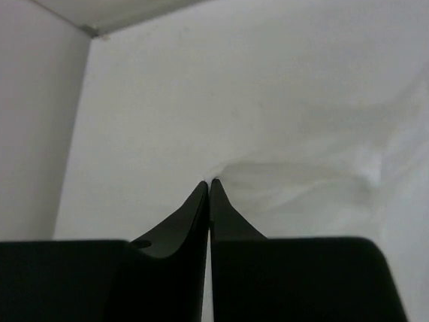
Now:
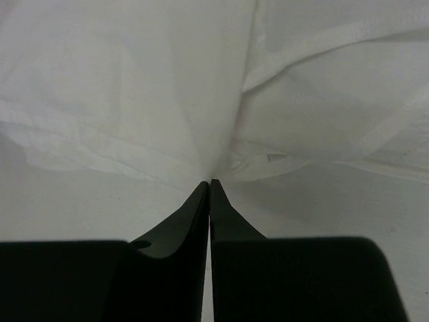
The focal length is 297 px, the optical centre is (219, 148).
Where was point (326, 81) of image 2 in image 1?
out of view
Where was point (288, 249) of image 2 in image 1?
on the gripper
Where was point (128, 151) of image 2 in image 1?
out of view
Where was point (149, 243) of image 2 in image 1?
on the gripper
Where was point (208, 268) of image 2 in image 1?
on the gripper
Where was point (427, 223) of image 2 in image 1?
out of view
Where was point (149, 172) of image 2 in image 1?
out of view
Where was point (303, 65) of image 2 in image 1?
out of view
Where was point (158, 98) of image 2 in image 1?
out of view
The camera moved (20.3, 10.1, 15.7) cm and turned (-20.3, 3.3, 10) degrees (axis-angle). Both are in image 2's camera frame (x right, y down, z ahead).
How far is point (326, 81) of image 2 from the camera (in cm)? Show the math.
In image 1: out of view, so can't triangulate
Depth by eye ~ 14.1 cm
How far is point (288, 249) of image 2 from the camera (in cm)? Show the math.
In image 1: it moves with the camera, so can't triangulate
Depth by eye ~ 3.3 cm
